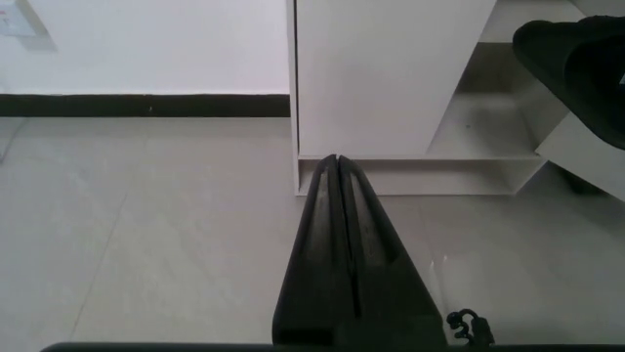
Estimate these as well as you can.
The surface at column 426, row 263 to the surface at column 376, row 129, how far (millimeters)? No need to be exact. -> 269 millimeters
Along the viewing direction, how far away is the surface at column 101, row 188 (millimeters)? No need to be exact. -> 646 millimeters
Could you estimate how far the surface at column 376, row 129 is from the camera (millimeters)? No need to be exact. -> 499 millimeters
Estimate how far from the lens the surface at column 426, row 263 is. [millimeters] No need to be exact. -> 582 millimeters
How far back from the lens is the surface at column 204, row 331 (millimeters)? No need to be exact. -> 502 millimeters
Which of these is closer to the viewer: the surface at column 267, row 114 or the surface at column 84, row 268? -> the surface at column 84, row 268
From the camera, how far is the surface at column 119, row 97 (millimeters)? No need to be exact. -> 712 millimeters
